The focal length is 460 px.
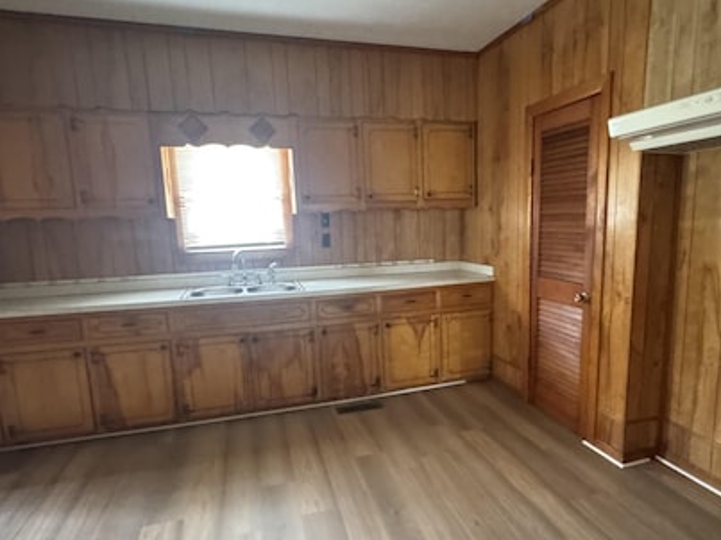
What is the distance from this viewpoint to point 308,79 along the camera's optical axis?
367 cm

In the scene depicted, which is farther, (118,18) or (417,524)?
(118,18)

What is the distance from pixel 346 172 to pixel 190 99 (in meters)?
1.21

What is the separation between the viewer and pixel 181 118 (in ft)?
11.4

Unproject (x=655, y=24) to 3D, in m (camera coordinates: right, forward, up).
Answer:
(1.43, 2.17, 1.18)

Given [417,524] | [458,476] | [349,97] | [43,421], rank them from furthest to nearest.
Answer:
[349,97], [43,421], [458,476], [417,524]

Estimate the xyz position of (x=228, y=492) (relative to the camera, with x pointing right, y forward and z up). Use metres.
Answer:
(-0.68, 2.43, -1.17)

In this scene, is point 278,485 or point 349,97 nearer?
point 278,485

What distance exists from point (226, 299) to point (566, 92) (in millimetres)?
2554

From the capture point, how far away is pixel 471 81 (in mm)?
3926

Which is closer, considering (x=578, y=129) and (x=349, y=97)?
(x=578, y=129)

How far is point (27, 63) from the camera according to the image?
325cm

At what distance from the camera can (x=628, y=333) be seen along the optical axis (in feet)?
7.65

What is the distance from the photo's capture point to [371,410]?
3.34 m

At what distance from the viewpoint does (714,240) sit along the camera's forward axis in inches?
82.9

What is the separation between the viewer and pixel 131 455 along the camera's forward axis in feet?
9.54

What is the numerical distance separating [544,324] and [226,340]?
222 centimetres

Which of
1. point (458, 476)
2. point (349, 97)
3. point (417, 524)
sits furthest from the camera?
point (349, 97)

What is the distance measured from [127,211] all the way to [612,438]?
3457 millimetres

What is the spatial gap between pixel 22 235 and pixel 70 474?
172 cm

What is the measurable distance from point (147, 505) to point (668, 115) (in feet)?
9.54

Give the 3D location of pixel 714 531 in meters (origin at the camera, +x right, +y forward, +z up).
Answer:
(1.55, 1.82, -1.15)

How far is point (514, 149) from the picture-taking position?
11.1 feet
